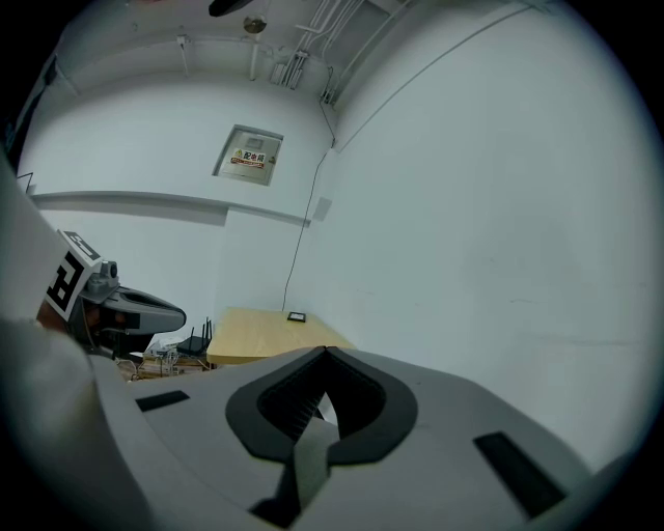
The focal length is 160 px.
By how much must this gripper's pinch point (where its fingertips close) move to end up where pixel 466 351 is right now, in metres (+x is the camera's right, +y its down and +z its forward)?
(0.342, 0.158, 0.187)

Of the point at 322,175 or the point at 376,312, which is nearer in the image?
the point at 376,312

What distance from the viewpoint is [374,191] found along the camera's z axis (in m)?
0.730

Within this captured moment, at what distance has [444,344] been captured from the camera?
350mm

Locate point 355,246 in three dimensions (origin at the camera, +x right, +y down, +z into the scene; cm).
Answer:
(12.0, -10.9, 81.1)

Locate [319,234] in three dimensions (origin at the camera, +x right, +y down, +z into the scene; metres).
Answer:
(-0.110, -0.264, 1.262)

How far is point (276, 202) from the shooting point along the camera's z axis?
3.717 ft

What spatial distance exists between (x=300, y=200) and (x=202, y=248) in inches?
34.23

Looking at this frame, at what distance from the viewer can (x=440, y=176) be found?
41.7 centimetres

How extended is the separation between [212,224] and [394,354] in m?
1.433

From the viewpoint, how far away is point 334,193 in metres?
1.152

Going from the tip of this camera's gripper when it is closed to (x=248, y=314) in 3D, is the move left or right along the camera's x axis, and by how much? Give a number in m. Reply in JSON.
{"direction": "left", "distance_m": 0.517}

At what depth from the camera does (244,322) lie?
0.748 m

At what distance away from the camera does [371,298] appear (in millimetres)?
649

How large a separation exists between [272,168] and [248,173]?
20.0 centimetres

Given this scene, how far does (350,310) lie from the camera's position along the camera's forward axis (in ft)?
2.497

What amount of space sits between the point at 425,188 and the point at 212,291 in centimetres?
147.9

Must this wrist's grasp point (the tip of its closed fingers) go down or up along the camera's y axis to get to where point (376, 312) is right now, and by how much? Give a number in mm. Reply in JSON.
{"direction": "down", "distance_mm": 133}

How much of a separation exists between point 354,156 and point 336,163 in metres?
0.320

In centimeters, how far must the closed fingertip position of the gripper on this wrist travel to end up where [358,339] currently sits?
64.2

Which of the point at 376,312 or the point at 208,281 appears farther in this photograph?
the point at 208,281

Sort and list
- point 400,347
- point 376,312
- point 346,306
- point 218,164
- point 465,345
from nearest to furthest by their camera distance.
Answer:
point 465,345 < point 400,347 < point 376,312 < point 346,306 < point 218,164

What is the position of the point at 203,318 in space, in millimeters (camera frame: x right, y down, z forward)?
(-1027, 414, 1012)

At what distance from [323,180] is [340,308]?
1.012m

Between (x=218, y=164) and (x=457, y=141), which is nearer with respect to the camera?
(x=457, y=141)

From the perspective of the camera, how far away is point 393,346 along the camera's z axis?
50.1cm

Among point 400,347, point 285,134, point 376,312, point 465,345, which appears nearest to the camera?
point 465,345
